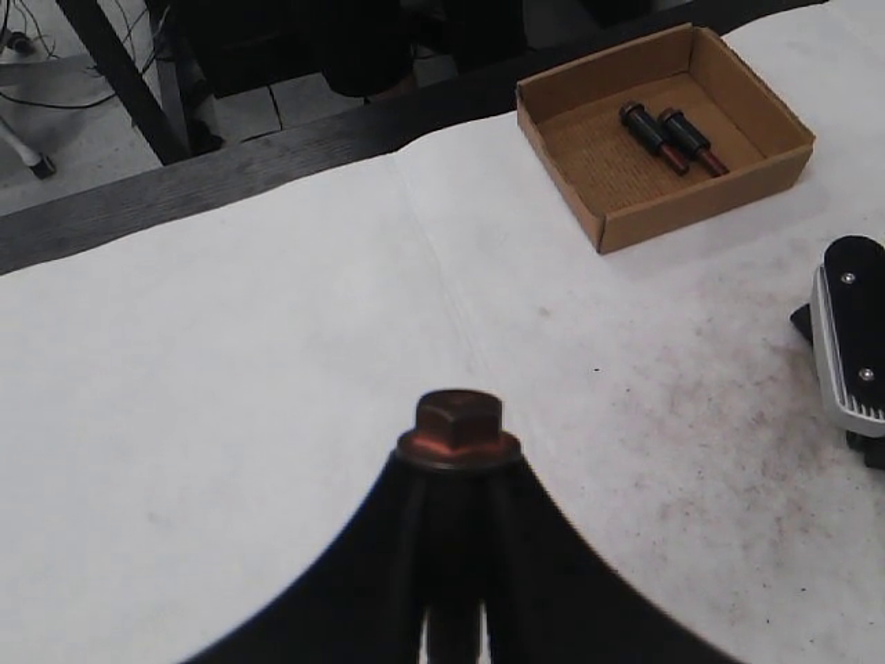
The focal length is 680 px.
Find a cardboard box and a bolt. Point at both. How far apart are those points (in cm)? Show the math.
Cardboard box: at (692, 208), depth ≈ 46.4 cm
Bolt: at (457, 419), depth ≈ 10.6 cm
Offset in the image plane ≈ 18.5 cm
Depth offset = 46.4 - 10.6 = 35.8 cm
Total distance = sqrt(offset in the image plane^2 + depth offset^2) = sqrt(18.5^2 + 35.8^2) = 40.3 cm
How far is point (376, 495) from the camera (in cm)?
9.5
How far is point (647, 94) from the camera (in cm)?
55.5
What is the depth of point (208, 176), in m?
0.566
